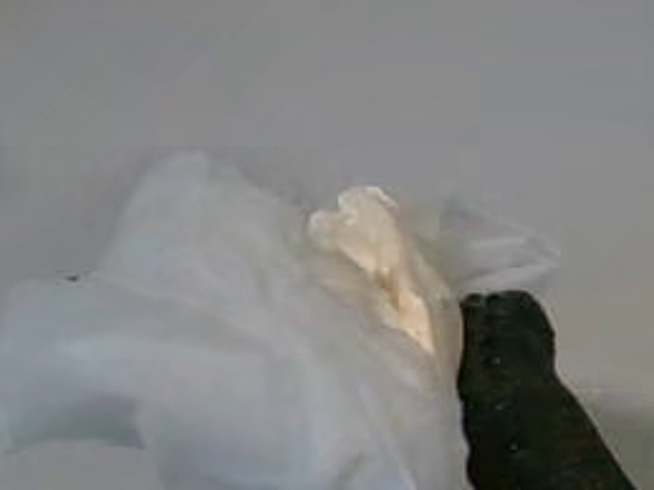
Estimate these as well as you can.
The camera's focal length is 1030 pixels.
Judge whether the soft crumpled tissue at pixel column 243, row 382 lies more than 10 centimetres away from the camera. Answer: No
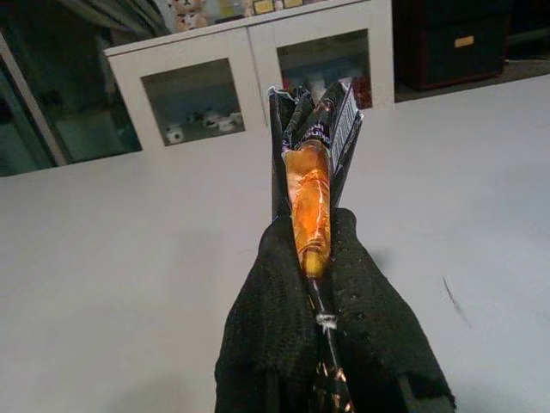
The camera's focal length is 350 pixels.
Judge whether the spot at pixel column 204, row 48 lies more than 100 centimetres away from the camera. Answer: No
